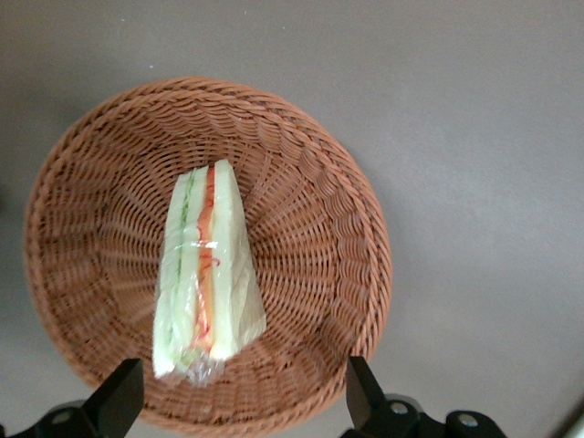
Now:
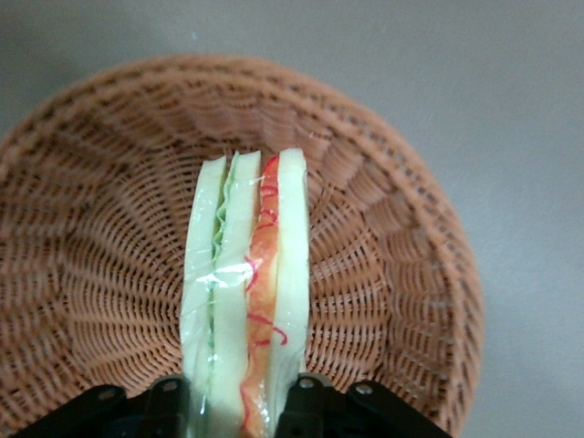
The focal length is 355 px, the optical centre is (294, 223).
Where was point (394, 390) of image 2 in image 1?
[347, 290]
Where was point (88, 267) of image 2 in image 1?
[116, 249]
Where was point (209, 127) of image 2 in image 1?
[174, 129]
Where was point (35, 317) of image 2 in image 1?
[89, 290]
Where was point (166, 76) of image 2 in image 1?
[134, 102]
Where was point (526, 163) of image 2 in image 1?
[414, 103]
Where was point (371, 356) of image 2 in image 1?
[330, 272]
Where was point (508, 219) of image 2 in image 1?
[411, 148]
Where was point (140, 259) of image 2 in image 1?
[150, 235]
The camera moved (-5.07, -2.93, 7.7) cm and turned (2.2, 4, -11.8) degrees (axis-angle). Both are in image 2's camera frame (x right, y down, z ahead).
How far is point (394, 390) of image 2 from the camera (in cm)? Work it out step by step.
Same point in image 1: (347, 290)
Lens distortion: small
With the camera's turn undone = (347, 290) rotated by (-2.2, -4, 11.8) degrees = (306, 311)
Parallax in x = 306 - 394 = -88 px
Pixels from centre = 306 - 294 = 12 px
Depth = (focal length · move right - pixels from centre · move ahead) / parallax = (355 · (-5.07) - 12 · 7.7) / (-88) = (-1799.85 - 92.4) / (-88) = -1892.25 / (-88) = 21.5 cm
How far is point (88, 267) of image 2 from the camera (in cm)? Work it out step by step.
Same point in image 1: (116, 249)
Lens distortion: small
With the camera's turn undone = (116, 249) rotated by (-2.2, -4, 11.8) degrees = (81, 223)
Parallax in y = 223 - 267 = -44 px
Pixels from centre = 223 - 223 = 0 px
Depth = (focal length · move down - pixels from centre · move ahead) / parallax = (355 · (-2.93) - 0 · 7.7) / (-44) = (-1040.15 - 0) / (-44) = -1040.15 / (-44) = 23.6 cm
